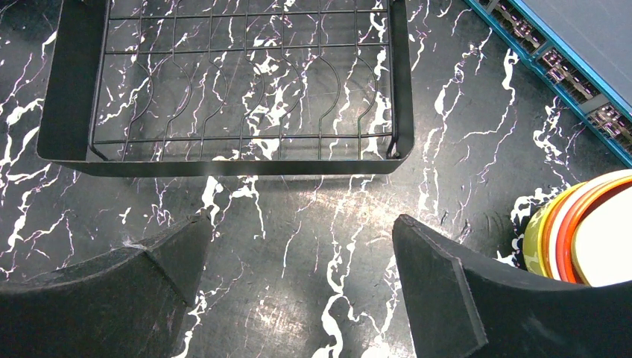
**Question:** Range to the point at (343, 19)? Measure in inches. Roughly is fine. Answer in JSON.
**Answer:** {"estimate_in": 13}

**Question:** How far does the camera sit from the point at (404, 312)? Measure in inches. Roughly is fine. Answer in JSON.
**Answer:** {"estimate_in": 11}

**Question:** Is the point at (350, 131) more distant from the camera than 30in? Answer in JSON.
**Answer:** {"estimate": false}

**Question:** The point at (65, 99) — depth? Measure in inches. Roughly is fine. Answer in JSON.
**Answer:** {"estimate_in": 10}

